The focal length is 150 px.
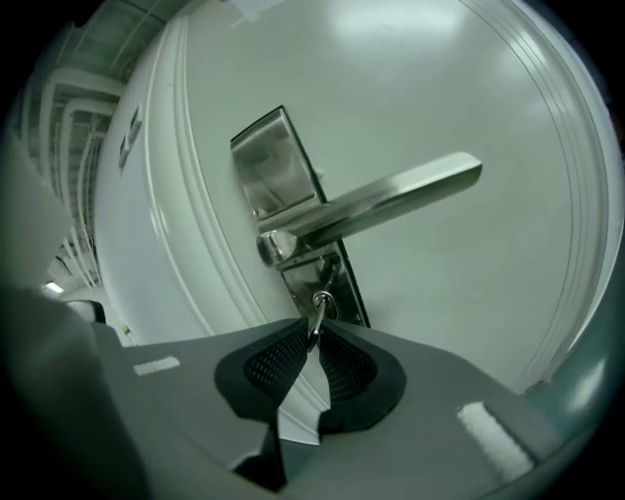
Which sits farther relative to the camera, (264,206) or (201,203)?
(201,203)

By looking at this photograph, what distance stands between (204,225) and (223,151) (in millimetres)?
90

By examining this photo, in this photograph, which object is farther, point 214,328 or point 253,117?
point 214,328

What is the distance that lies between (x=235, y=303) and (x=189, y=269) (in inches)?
3.16

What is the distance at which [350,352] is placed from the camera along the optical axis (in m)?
0.071

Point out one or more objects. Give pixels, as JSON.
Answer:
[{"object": "key", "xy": [319, 319]}]

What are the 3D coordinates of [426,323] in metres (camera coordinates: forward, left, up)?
(0.130, -0.124, -0.083)

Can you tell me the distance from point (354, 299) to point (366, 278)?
22 millimetres

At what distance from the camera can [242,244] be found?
0.509 ft

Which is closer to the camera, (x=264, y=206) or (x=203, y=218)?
(x=264, y=206)

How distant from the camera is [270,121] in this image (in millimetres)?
106

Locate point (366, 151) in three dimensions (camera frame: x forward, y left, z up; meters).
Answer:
(0.102, -0.042, 0.078)

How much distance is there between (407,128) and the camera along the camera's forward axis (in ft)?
0.288

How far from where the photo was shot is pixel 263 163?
4.61 inches

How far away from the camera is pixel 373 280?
0.133 meters

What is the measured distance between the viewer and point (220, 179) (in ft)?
0.464

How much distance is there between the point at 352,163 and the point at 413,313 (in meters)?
0.158

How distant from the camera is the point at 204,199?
152 millimetres
